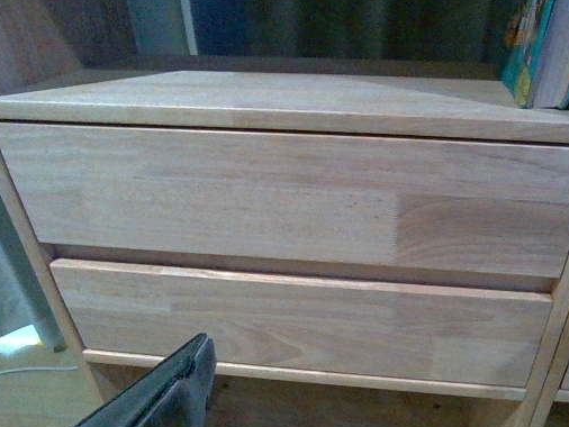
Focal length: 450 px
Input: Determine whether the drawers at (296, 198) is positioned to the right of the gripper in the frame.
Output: no
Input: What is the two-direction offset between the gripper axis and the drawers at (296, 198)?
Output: left: 60 millimetres, down: 91 millimetres
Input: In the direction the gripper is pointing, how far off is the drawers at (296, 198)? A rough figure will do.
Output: around 316 millimetres
